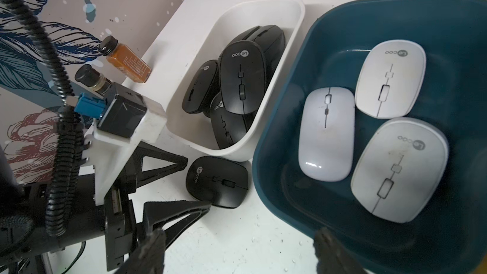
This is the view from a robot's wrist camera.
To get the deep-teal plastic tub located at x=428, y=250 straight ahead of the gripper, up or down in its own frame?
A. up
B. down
B. down

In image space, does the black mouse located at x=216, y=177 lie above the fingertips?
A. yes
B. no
A. yes

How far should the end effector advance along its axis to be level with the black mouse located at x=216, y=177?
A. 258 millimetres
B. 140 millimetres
B. 140 millimetres

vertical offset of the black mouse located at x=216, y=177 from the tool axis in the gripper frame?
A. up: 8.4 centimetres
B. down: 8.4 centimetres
B. down: 8.4 centimetres

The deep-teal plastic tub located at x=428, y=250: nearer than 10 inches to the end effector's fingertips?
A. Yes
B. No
A. Yes

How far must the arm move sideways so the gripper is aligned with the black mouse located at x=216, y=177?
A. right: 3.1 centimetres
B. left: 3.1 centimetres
B. left: 3.1 centimetres

